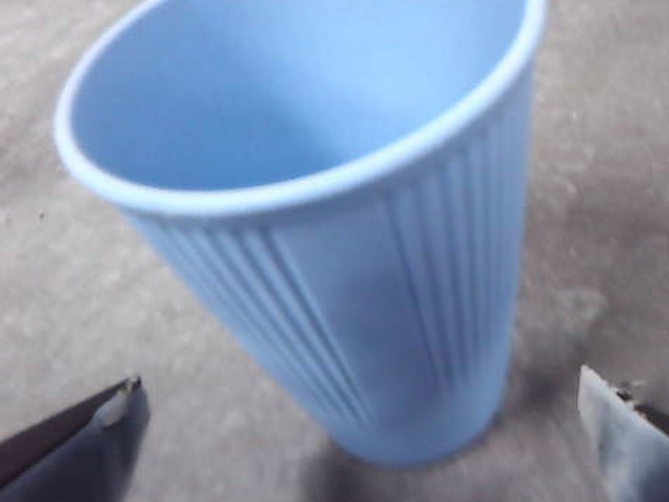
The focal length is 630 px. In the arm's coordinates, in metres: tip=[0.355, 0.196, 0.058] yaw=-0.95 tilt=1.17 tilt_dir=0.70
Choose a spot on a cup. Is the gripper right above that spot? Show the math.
Cup: at (301, 120)
Going straight down, the gripper lands at: (370, 394)
Gap right in the picture: about -0.012 m
Gap up in the picture: about 0.064 m
Picture right, in the arm's axes = (cos(yaw), sin(yaw)) = (cos(-0.95), sin(-0.95)) = (0.582, -0.813)
Picture up, in the arm's axes = (-sin(yaw), cos(yaw)) = (0.813, 0.582)
Move = gap right * picture right + gap up * picture up = -0.012 * (0.582, -0.813) + 0.064 * (0.813, 0.582) = (0.045, 0.047) m
New position = tip + move = (0.355, 0.196) + (0.045, 0.047) = (0.400, 0.243) m
Distance to move = sqrt(0.045^2 + 0.047^2) = 0.065 m
Lined up (within 0.02 m)? 0.065 >= 0.02, so no
